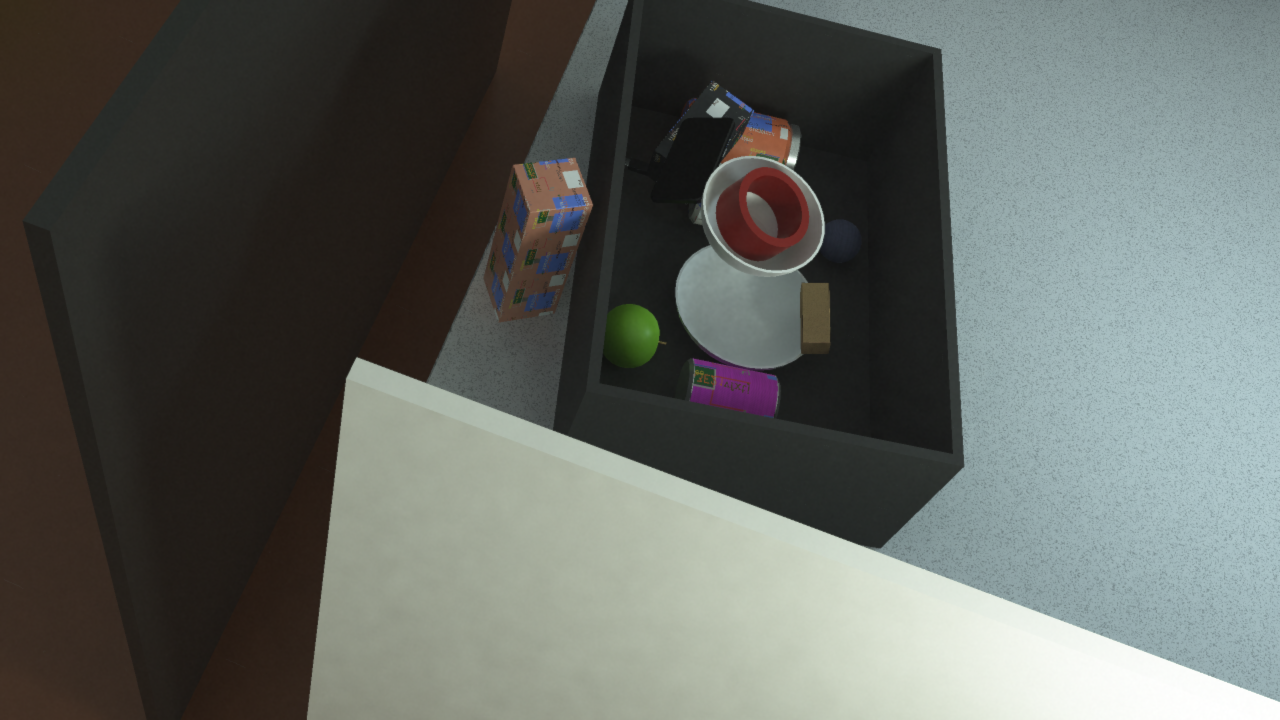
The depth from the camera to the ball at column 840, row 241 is 5.6 feet.
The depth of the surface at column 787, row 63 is 5.6 feet.
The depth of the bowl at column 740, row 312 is 5.4 feet.
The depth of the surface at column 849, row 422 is 5.3 feet.
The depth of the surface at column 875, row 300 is 5.6 feet.
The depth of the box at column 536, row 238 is 4.7 feet.
